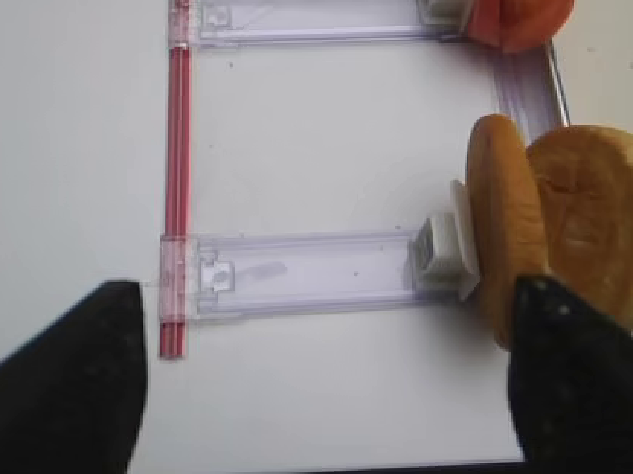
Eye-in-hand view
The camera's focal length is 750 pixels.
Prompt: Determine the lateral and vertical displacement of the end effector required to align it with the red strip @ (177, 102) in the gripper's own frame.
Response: Left 7.1 centimetres; down 4.0 centimetres

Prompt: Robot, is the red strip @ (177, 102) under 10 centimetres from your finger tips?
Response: No

